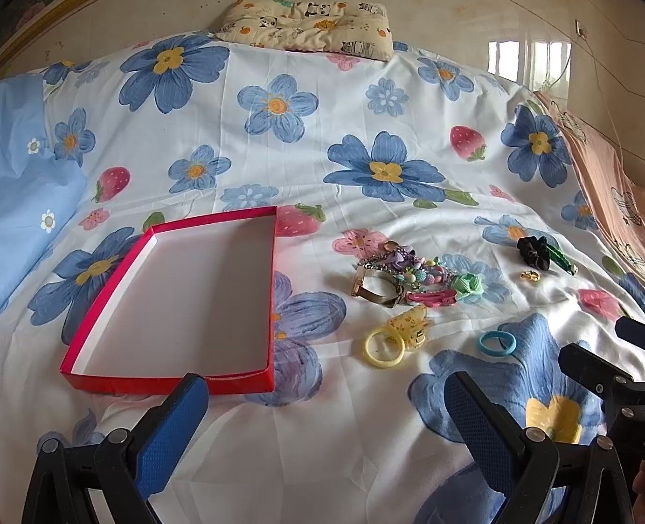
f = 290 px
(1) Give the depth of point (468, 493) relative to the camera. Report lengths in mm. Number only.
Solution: 112
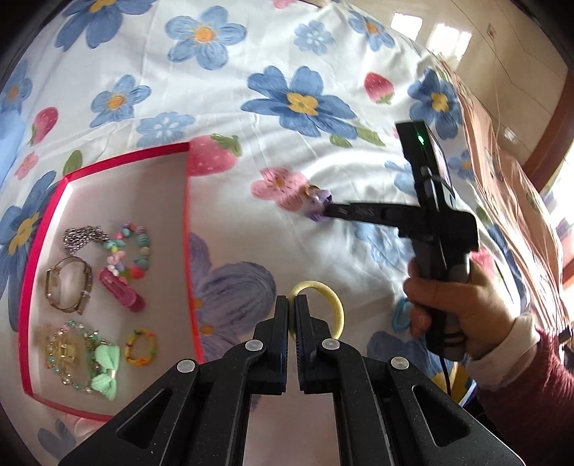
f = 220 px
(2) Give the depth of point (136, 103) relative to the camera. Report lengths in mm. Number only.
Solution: 299
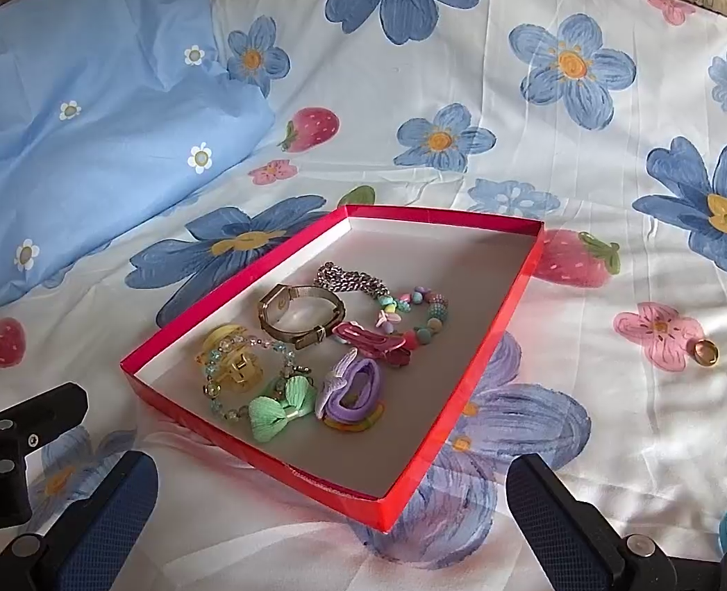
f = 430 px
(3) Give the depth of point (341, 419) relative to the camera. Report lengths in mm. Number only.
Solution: 214
